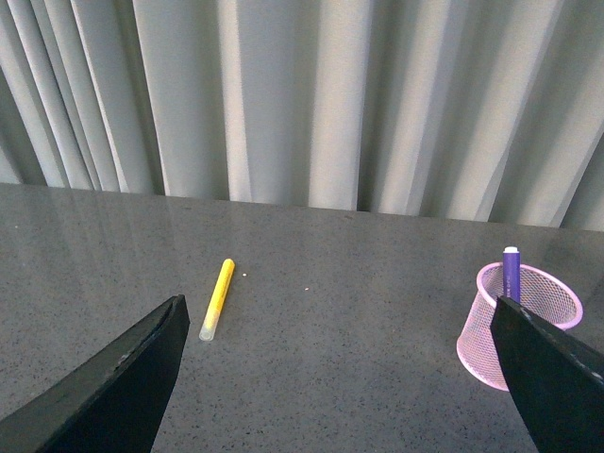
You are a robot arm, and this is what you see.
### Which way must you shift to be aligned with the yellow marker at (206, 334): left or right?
left

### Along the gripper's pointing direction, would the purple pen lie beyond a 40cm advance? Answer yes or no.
no

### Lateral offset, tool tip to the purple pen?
19cm right

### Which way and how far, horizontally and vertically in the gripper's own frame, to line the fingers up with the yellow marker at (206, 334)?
11cm left / 23cm down

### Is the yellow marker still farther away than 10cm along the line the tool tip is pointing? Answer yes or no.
yes

